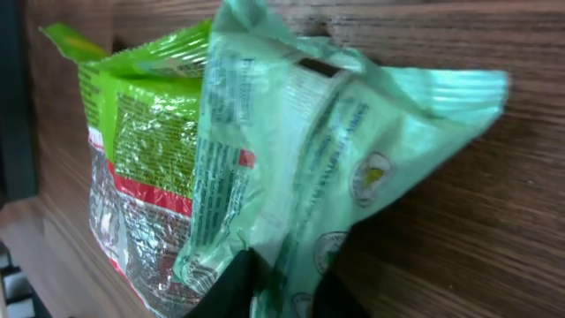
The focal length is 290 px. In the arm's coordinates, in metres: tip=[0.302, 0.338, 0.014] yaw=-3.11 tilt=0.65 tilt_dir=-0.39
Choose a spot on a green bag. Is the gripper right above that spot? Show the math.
Green bag: pixel (141, 151)
Where the gripper would land: (279, 263)
Offset right in the picture ≈ -0.074 m
Offset up in the picture ≈ 0.031 m
Picture right, in the arm's axes = (cos(yaw), sin(yaw)) = (cos(-3.11), sin(-3.11)) = (-1.000, -0.032)
Picture up, in the arm's axes = (-sin(yaw), cos(yaw)) = (0.032, -1.000)
Move = offset right * picture right + offset up * picture up = -0.074 * (-1.000, -0.032) + 0.031 * (0.032, -1.000) = (0.075, -0.029) m
New position = tip + move = (0.302, 0.338) + (0.075, -0.029) = (0.377, 0.309) m
Distance to move = sqrt(0.075^2 + (-0.029)^2) = 0.080 m
Lined up (within 0.02 m)? 0.080 >= 0.02, so no
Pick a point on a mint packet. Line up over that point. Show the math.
Mint packet: pixel (335, 151)
Where the gripper would land: (279, 263)
Offset right in the picture ≈ 0.025 m
Offset up in the picture ≈ 0.042 m
Picture right, in the arm's axes = (cos(yaw), sin(yaw)) = (cos(-3.11), sin(-3.11)) = (-1.000, -0.032)
Picture up, in the arm's axes = (-sin(yaw), cos(yaw)) = (0.032, -1.000)
Move = offset right * picture right + offset up * picture up = 0.025 * (-1.000, -0.032) + 0.042 * (0.032, -1.000) = (-0.024, -0.043) m
New position = tip + move = (0.302, 0.338) + (-0.024, -0.043) = (0.278, 0.295) m
Distance to move = sqrt((-0.024)^2 + (-0.043)^2) = 0.049 m
Lined up before the move (within 0.02 m)? 0.049 >= 0.02, so no
